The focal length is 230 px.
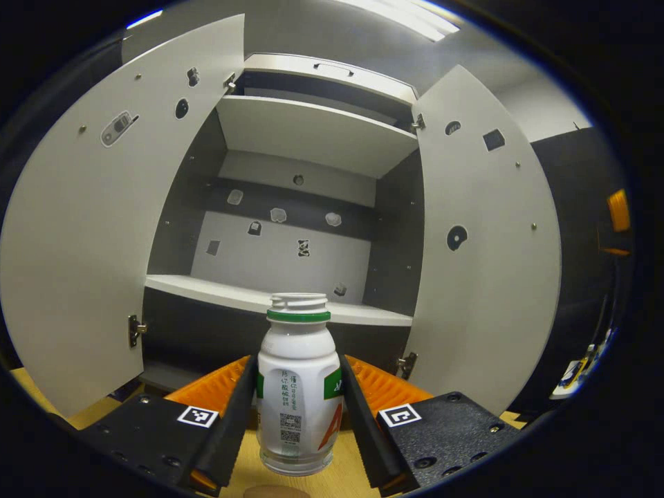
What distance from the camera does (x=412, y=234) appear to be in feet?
1.451

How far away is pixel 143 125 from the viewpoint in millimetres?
146

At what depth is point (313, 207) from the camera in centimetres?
61.3

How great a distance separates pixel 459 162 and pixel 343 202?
0.380 meters

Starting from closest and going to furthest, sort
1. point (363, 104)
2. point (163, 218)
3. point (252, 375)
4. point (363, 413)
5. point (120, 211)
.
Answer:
point (363, 413) → point (252, 375) → point (120, 211) → point (163, 218) → point (363, 104)

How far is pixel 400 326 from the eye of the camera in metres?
0.388

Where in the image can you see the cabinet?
(245,296)

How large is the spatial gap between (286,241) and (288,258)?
0.053 m

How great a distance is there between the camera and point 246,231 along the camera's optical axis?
55.8 centimetres

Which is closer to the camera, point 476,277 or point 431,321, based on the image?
point 476,277

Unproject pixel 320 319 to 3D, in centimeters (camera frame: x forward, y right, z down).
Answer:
(11.5, -0.5, 4.4)

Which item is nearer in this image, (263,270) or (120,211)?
(120,211)

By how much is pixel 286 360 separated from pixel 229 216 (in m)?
0.538

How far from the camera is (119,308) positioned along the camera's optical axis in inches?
6.86

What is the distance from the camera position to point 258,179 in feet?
1.892

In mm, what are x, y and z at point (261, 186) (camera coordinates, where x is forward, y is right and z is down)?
(577, -195, -203)

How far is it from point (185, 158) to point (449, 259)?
49.5 centimetres

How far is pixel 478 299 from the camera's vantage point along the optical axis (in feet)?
0.790
